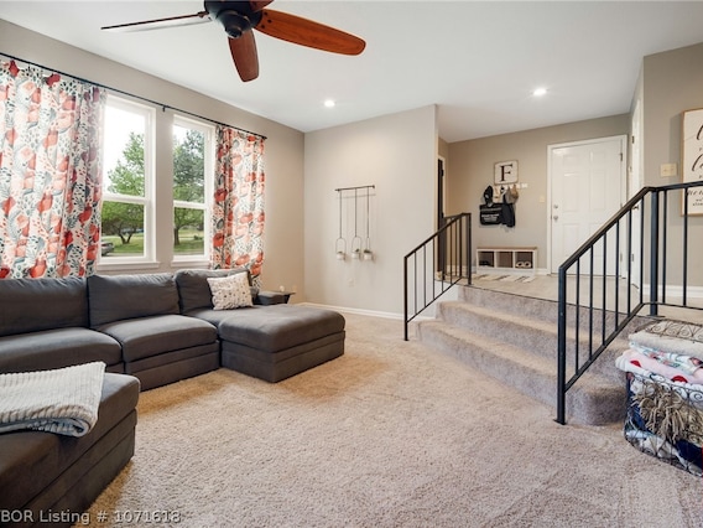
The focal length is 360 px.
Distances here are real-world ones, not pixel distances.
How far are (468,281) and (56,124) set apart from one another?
173 inches

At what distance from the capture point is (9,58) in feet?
9.52

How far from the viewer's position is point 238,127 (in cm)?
484

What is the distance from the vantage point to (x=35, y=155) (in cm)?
302

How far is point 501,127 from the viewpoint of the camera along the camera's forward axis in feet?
18.9

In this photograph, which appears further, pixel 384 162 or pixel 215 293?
pixel 384 162

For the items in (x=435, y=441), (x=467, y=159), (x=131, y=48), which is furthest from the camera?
(x=467, y=159)

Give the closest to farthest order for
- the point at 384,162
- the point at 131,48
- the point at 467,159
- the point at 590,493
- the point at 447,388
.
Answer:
the point at 590,493
the point at 447,388
the point at 131,48
the point at 384,162
the point at 467,159

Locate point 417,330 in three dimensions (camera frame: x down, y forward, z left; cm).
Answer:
(74, 401, -74)

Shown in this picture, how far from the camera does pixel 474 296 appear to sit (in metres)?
4.06

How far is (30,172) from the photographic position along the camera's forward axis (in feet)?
9.81

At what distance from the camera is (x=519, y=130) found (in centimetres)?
596

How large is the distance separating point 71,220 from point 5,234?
0.45 meters

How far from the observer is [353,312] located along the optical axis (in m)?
5.47

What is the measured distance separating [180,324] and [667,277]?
4.53 m

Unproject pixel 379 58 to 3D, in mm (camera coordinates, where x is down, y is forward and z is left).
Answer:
(-2007, 3520, -275)

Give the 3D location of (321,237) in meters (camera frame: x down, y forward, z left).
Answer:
(-0.43, 5.81, 0.49)

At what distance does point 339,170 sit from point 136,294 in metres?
3.38

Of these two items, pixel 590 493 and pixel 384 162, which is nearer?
pixel 590 493

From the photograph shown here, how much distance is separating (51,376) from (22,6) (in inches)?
116

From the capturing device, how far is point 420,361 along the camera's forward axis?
130 inches

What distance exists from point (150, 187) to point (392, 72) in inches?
114
